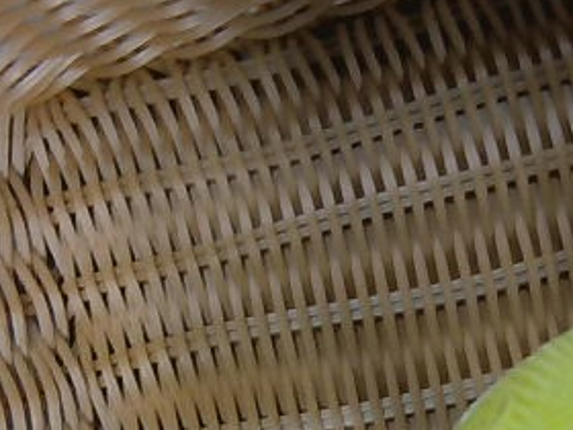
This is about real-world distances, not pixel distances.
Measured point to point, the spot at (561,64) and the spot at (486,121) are 2 cm apart.
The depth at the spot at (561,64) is 24 cm.
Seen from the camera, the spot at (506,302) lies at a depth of 24 cm.
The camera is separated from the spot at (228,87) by 25 cm.
